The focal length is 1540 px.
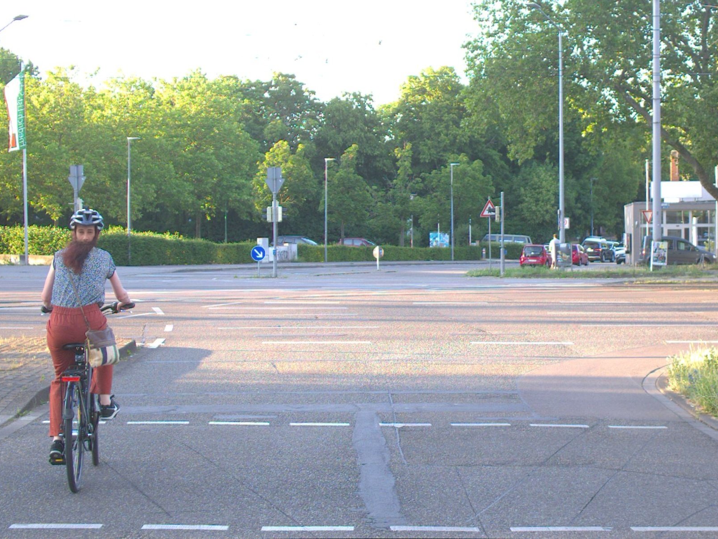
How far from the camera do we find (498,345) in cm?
2210

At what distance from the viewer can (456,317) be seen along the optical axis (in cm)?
2734

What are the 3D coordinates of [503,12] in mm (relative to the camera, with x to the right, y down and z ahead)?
(6261, -11062, 66647)

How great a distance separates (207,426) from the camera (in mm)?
12924

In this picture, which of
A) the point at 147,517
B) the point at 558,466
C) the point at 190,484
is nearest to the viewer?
the point at 147,517

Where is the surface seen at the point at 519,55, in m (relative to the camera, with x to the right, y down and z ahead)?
(6.64, -8.79, 63.47)

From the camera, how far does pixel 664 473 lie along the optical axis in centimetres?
1080

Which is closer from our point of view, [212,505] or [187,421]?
[212,505]

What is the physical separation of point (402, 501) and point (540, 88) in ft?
177

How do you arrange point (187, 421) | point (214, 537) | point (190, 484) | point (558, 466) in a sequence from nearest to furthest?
1. point (214, 537)
2. point (190, 484)
3. point (558, 466)
4. point (187, 421)

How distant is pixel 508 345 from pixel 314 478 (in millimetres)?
11948

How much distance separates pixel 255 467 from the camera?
10.7 m

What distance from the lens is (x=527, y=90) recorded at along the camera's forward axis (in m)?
65.5

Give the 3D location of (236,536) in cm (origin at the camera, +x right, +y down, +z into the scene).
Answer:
(-66, 143, 831)

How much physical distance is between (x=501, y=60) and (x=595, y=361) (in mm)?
44672

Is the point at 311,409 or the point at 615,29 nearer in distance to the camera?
the point at 311,409

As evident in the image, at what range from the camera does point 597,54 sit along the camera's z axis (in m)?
60.9

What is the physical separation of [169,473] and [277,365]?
812 centimetres

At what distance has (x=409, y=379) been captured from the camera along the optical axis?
56.0ft

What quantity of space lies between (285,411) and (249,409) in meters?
0.34

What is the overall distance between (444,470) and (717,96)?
53.2 m

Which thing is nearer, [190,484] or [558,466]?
[190,484]

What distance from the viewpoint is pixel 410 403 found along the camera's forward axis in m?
14.7
